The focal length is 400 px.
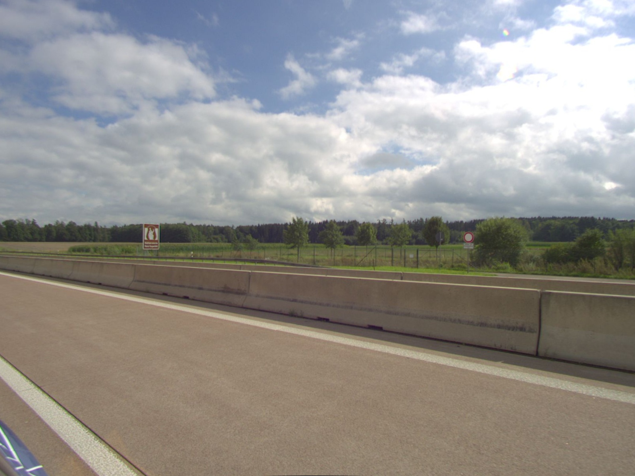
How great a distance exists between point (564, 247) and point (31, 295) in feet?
217

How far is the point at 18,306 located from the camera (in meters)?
9.80

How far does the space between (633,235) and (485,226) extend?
18376 millimetres

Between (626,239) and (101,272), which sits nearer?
(101,272)

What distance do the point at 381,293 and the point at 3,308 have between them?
912 cm

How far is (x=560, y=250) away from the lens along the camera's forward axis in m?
59.2

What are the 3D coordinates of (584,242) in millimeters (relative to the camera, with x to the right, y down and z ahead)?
(38825, 686, 57631)

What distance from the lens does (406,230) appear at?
231 ft

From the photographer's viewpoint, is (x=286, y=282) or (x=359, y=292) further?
(x=286, y=282)

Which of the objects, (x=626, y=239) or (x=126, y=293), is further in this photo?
(x=626, y=239)

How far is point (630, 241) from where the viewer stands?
5367 cm

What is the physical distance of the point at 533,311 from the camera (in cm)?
521

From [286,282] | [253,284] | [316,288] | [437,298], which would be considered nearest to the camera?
[437,298]

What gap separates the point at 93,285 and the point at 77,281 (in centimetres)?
179

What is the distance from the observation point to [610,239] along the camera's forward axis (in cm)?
5551

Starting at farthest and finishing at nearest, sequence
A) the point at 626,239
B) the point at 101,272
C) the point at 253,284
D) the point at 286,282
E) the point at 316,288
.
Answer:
the point at 626,239 → the point at 101,272 → the point at 253,284 → the point at 286,282 → the point at 316,288

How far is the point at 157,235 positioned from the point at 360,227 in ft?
114

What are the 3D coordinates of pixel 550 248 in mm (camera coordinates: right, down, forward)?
(35722, 1549, 60691)

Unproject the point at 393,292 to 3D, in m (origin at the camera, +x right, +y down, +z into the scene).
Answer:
(1.27, 0.87, 6.57)

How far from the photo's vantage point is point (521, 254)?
60847mm

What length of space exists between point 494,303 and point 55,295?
1230 cm

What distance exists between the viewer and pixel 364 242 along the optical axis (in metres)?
72.0

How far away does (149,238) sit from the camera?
187 feet
